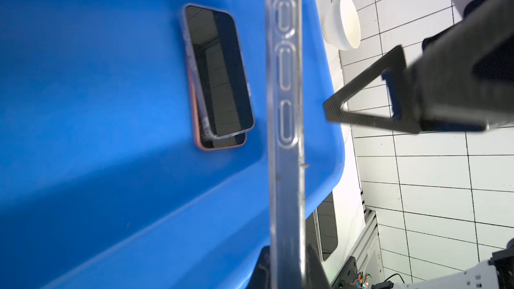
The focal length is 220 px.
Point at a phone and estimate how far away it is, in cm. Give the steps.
Pixel: (216, 69)
Opposite edges: (188, 75), (243, 64)
Size in pixels = √((243 − 188)² + (75 − 64)²) = 56 px
Real size ≈ 7.3 cm
Depth = focal length × real size / size in pixels = 220 × 7.3 / 56 = 28.7 cm
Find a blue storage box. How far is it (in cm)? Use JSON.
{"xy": [117, 226], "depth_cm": 20.0}
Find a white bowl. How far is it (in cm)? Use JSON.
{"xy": [340, 25], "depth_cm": 50.9}
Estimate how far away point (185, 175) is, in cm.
25.0
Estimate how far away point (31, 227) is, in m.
0.16
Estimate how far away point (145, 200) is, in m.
0.22
